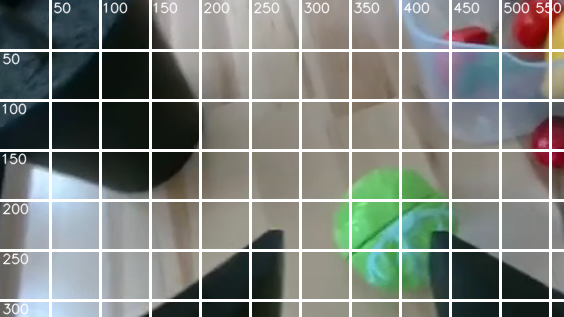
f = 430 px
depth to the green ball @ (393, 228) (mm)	157
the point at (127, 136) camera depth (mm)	219
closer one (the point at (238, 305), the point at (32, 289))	point at (238, 305)
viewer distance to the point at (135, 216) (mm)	253
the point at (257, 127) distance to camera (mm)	252
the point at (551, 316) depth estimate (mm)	59
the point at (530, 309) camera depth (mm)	62
